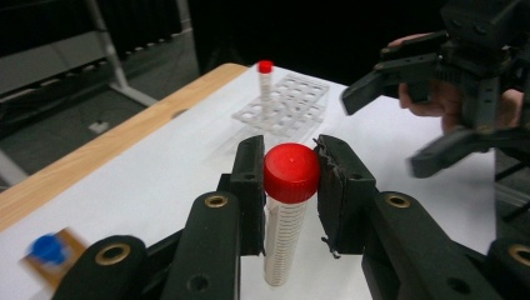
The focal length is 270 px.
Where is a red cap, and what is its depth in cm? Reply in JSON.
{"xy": [291, 168], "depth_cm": 8.9}
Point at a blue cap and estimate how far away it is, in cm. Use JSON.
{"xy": [46, 248], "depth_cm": 17.6}
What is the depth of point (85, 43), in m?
1.493
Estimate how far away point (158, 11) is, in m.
2.260
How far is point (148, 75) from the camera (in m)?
1.962
